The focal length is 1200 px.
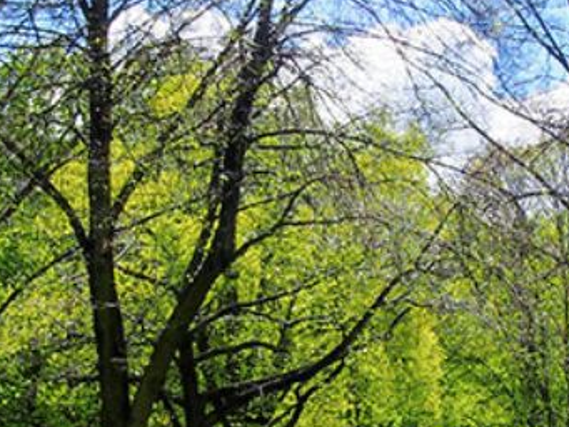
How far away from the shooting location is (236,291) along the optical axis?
27.9m

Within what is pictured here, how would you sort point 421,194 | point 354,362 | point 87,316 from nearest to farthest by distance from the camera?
point 421,194, point 87,316, point 354,362

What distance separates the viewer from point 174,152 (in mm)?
14507

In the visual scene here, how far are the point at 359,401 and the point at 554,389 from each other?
6.63m

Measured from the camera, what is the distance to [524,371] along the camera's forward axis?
35571mm

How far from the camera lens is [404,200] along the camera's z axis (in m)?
17.6

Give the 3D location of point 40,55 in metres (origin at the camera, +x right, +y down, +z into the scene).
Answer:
(-2.82, -1.84, 14.73)

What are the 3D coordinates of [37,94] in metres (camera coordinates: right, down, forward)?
(-2.83, -1.37, 14.56)

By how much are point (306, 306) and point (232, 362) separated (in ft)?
9.16

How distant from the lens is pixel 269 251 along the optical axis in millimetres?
28809

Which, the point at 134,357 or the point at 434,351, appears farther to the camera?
the point at 434,351

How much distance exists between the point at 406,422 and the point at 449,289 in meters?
36.2

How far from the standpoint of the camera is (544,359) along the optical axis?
30512 millimetres

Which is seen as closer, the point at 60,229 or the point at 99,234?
the point at 99,234

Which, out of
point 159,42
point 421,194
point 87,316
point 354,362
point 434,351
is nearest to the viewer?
point 159,42

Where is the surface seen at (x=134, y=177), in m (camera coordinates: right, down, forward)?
(-1.84, -0.43, 15.36)

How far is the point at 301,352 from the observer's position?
1195 inches

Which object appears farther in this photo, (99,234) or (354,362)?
(354,362)

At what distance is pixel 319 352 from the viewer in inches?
1235

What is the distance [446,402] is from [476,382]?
3.02 meters

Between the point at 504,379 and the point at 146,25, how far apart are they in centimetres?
3137

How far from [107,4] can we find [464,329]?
29.4 ft

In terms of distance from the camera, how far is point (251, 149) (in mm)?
17084
